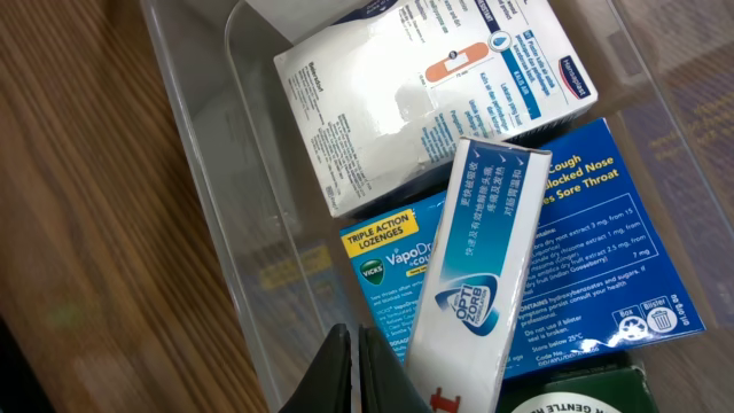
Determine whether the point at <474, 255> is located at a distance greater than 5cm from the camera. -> Yes.
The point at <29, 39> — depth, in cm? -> I'd say 28.1cm.
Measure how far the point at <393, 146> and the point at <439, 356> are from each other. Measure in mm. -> That's roughly 79mm.
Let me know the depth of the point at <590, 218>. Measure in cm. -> That's 13.3cm.
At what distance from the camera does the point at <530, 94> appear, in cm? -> Close to 13.3cm.
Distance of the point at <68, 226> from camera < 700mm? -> Yes.
